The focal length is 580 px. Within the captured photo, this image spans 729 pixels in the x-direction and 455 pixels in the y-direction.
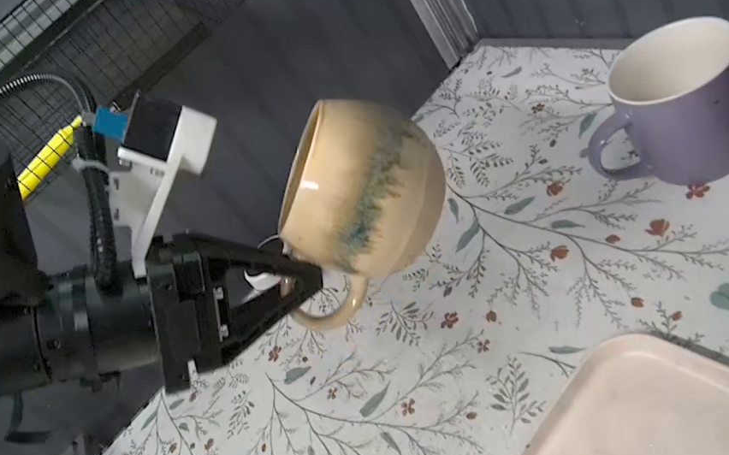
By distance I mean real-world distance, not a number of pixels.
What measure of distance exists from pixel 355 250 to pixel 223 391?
0.359 metres

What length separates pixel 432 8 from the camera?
2.681ft

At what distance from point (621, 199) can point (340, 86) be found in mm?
429

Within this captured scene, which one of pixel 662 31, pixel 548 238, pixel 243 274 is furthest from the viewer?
pixel 548 238

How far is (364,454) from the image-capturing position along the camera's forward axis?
1.507 feet

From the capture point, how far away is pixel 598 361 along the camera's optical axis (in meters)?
0.390

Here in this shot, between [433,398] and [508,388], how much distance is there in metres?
0.062

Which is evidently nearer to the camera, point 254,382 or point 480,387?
point 480,387

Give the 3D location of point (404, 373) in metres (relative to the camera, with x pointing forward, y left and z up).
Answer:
(0.491, -0.033, -0.115)

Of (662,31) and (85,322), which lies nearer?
(85,322)

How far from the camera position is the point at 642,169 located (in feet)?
1.503

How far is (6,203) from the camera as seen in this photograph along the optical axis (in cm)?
26.5

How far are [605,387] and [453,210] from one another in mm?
254

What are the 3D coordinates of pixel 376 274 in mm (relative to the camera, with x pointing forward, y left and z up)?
(340, -7, -25)

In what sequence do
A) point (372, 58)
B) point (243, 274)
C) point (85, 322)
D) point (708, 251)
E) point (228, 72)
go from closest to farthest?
point (85, 322)
point (243, 274)
point (708, 251)
point (228, 72)
point (372, 58)

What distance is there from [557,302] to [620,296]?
0.046 meters

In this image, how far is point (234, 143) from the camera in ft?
2.420

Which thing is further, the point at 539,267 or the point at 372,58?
the point at 372,58

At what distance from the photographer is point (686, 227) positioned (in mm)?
426

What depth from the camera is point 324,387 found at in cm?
53.3

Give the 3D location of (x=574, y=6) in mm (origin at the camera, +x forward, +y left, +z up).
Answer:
(662, -239, 236)

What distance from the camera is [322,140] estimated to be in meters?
0.328

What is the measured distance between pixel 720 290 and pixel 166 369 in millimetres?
346
